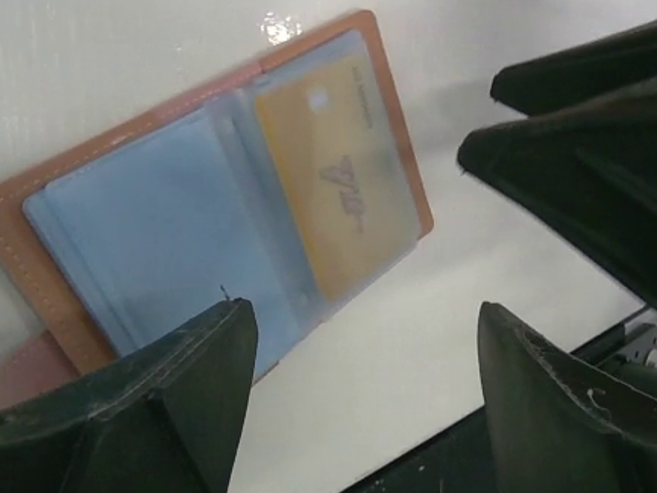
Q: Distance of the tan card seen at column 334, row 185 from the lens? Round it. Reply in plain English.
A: The depth of the tan card seen at column 334, row 185 is 9in.
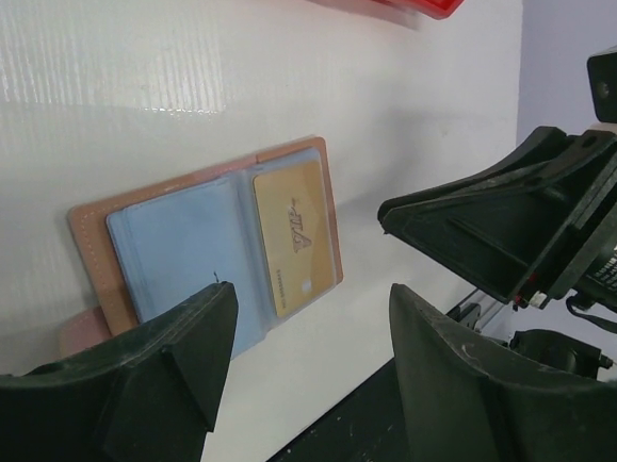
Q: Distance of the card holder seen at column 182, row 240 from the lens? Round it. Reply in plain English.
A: The depth of the card holder seen at column 182, row 240 is 8in.
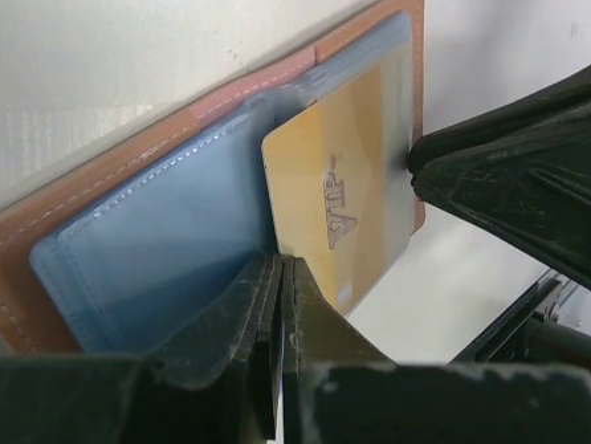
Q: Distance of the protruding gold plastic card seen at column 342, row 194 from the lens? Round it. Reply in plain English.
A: The depth of the protruding gold plastic card seen at column 342, row 194 is 7in.
